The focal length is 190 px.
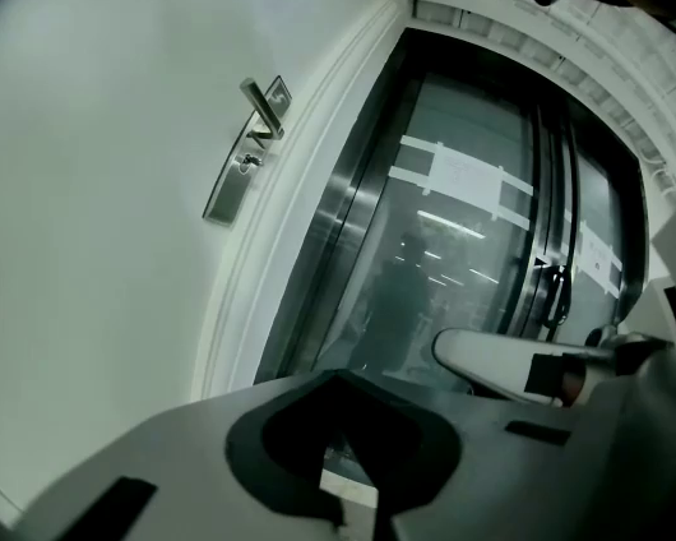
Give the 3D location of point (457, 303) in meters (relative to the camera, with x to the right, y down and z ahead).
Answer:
(0.474, 0.127, 0.689)

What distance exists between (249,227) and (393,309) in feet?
1.932

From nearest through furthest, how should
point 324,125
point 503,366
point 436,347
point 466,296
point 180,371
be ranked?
point 503,366 < point 436,347 < point 180,371 < point 324,125 < point 466,296

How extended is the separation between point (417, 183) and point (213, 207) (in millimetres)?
757

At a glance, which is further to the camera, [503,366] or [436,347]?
[436,347]

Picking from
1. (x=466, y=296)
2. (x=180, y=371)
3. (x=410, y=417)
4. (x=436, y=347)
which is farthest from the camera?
(x=466, y=296)

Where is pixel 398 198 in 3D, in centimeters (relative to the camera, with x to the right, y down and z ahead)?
(25.1, -29.9, 75.3)

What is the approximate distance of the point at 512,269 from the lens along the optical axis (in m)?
0.647

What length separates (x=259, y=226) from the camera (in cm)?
41.4

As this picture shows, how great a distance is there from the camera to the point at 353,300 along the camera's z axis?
759 mm

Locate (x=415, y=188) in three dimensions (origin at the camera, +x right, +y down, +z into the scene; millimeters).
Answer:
(323, -346, 744)

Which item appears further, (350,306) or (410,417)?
(350,306)

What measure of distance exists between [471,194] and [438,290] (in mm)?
438

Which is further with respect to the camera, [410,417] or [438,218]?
[438,218]

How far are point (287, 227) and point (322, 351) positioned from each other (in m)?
0.527

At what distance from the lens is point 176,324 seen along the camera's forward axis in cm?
30.8

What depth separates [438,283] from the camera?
2.322ft

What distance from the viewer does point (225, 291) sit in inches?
15.30

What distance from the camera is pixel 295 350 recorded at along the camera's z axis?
0.762m

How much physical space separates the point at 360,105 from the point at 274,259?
702 millimetres

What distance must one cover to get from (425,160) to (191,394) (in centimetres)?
118.9

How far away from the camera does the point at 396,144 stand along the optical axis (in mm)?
764

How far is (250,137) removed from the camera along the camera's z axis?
0.309 metres
